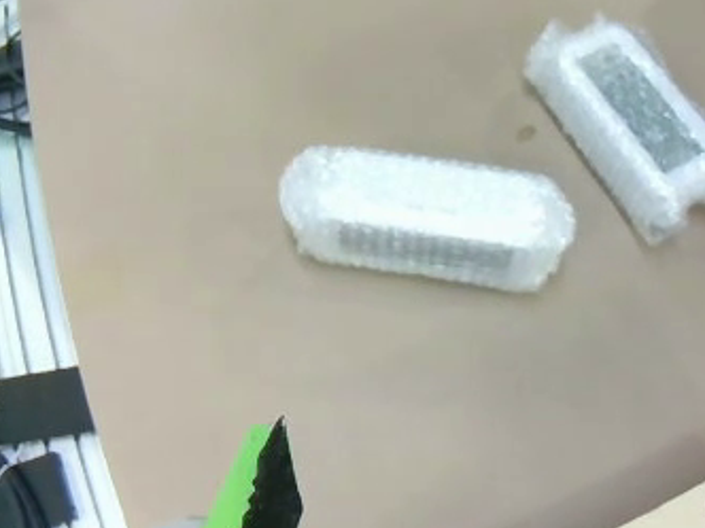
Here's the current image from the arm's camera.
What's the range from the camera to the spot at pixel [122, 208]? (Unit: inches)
21.6 in
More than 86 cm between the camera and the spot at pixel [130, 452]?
no
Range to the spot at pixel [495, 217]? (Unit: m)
0.446 m
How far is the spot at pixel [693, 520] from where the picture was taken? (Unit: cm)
32.9 cm
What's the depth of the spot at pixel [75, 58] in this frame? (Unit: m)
0.604 m
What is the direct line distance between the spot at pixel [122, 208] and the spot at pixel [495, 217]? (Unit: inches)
10.7 in
